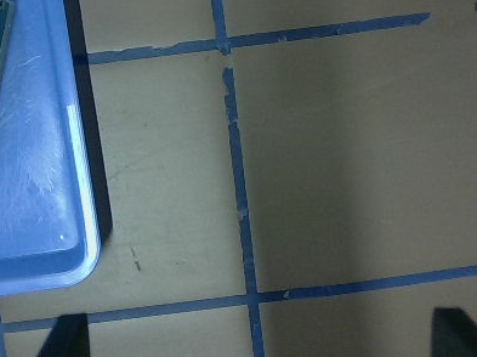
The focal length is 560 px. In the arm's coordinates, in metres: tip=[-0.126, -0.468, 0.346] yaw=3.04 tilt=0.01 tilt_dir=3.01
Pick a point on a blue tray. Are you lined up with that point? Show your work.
Blue tray: at (10, 227)
Spot straight below the gripper: (222, 143)
Gap right in the picture ≈ -0.194 m
Gap up in the picture ≈ -0.076 m
Picture right, in the arm's axes = (cos(yaw), sin(yaw)) = (cos(3.04), sin(3.04)) = (-0.995, 0.101)
Picture up, in the arm's axes = (-sin(yaw), cos(yaw)) = (-0.101, -0.995)
Move = gap right * picture right + gap up * picture up = -0.194 * (-0.995, 0.101) + (-0.076) * (-0.101, -0.995) = (0.201, 0.056) m
Target = tip + move = (-0.126, -0.468) + (0.201, 0.056) = (0.075, -0.412) m
Length of the move = sqrt(0.201^2 + 0.056^2) = 0.209 m
Lined up (within 0.02 m)? 0.209 >= 0.02, so no
